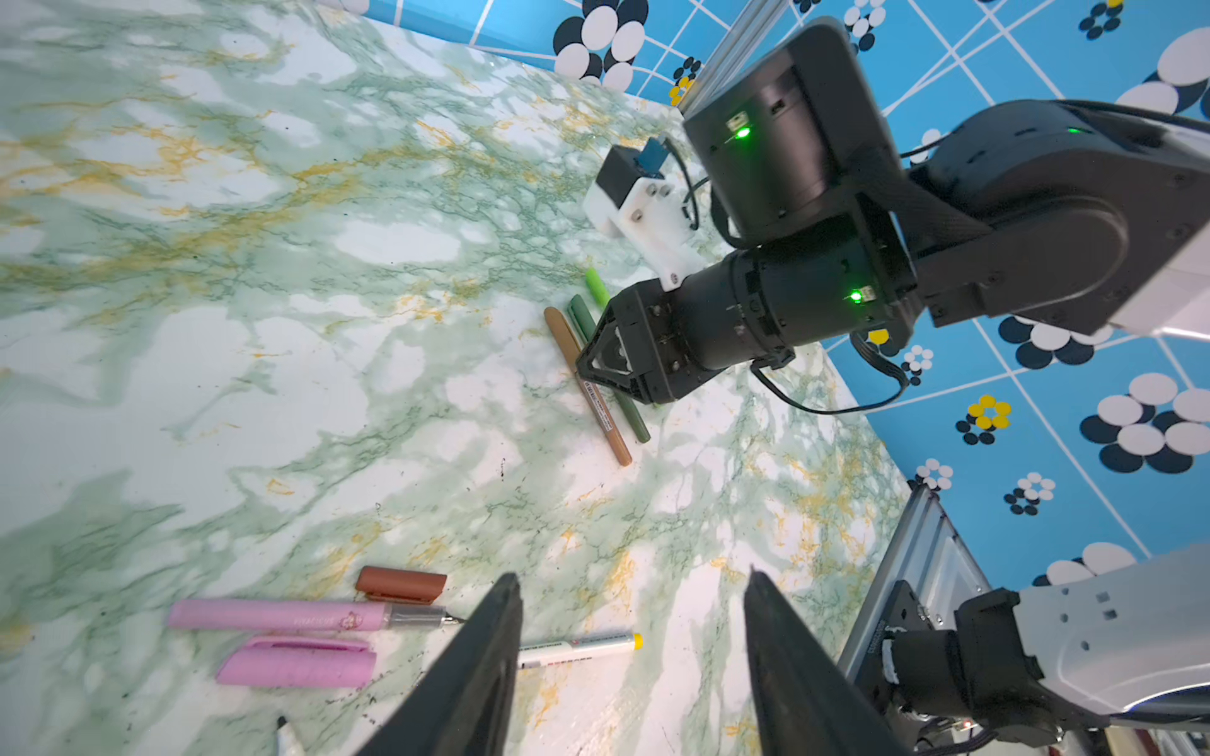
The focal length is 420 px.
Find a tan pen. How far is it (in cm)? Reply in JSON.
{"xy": [556, 321], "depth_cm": 36.0}
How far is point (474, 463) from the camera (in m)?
0.28
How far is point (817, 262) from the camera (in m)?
0.19
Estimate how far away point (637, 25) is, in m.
0.61
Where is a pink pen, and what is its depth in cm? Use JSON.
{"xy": [195, 612], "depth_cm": 17.9}
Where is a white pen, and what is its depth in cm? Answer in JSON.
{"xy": [561, 652], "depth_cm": 25.1}
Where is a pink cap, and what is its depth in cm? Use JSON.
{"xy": [275, 659], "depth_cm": 18.4}
